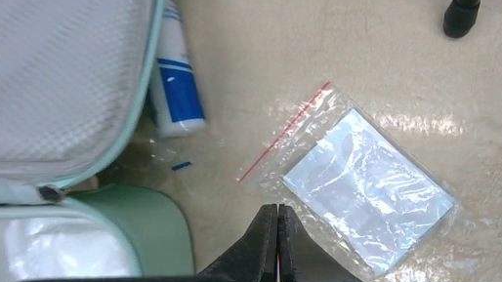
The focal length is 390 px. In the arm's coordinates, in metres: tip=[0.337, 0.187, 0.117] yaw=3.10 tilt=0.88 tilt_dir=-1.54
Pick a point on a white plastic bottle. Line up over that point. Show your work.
White plastic bottle: at (178, 110)
Where the gripper would land: (293, 195)
Error right in the picture ≈ -0.068 m
Error up in the picture ≈ 0.052 m
Picture right, in the arm's axes = (cos(yaw), sin(yaw)) = (cos(3.10), sin(3.10)) = (-0.999, 0.042)
Picture up, in the arm's axes = (-sin(yaw), cos(yaw)) = (-0.042, -0.999)
Move = error right × picture right + error up × picture up = -0.068 × (-0.999, 0.042) + 0.052 × (-0.042, -0.999) = (0.066, -0.055) m
Goal = tip + move = (0.337, 0.187) + (0.066, -0.055) = (0.403, 0.132) m
Length of the move = √(0.066² + (-0.055)²) = 0.086 m
Lined up already (within 0.02 m)? 0.086 ≥ 0.02, so no
